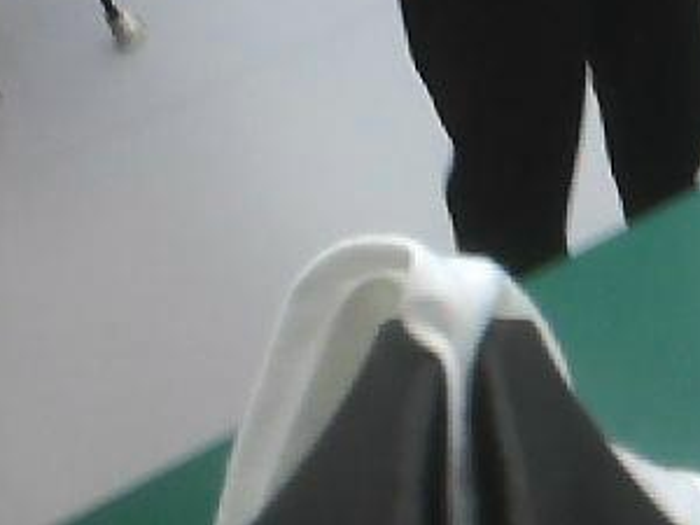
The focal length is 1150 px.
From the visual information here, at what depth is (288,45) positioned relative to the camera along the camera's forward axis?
108.44 inches

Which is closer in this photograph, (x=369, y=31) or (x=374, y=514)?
(x=374, y=514)

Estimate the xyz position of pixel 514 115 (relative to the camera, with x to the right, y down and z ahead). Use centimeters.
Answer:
(15.3, -13.6, 106.2)

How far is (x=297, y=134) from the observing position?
2500 mm

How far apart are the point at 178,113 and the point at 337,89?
0.388 m

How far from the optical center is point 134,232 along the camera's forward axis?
8.048 feet

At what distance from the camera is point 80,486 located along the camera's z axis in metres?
2.039

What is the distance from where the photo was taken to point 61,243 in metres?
2.498

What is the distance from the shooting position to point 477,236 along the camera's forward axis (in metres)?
1.184

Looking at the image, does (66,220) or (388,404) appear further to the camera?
(66,220)

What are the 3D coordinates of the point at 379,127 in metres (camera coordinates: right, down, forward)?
(0.060, -0.285, 2.432)

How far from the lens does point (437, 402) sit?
0.101 metres

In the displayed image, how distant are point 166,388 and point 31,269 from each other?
0.526m

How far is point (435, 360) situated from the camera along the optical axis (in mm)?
106

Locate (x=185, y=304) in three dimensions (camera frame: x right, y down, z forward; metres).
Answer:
(-0.308, 0.075, 2.257)

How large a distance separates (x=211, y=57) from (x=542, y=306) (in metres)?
2.215

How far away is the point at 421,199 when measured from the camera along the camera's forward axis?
2240mm

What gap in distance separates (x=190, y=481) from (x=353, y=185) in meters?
1.634

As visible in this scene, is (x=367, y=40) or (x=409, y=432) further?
(x=367, y=40)

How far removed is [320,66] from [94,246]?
641 mm

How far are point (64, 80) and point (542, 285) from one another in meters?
2.429
